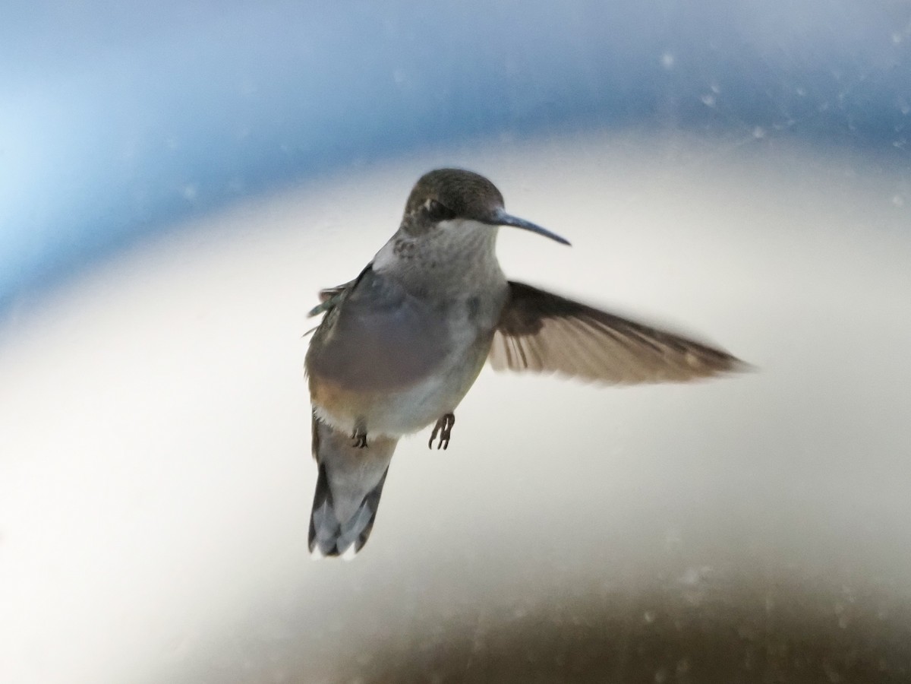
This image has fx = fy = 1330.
In camera coordinates, the spot at (39, 62) has a depth of 11.4 inches.
A straight line from the spot at (341, 20) to the hummingbird seen at (446, 343) would be 3.8 inches long.
Along the camera's viewing axis, the hummingbird seen at (446, 343) is 8.8 inches out.
Measured from the camera, the spot at (612, 16) is 11.3 inches away.
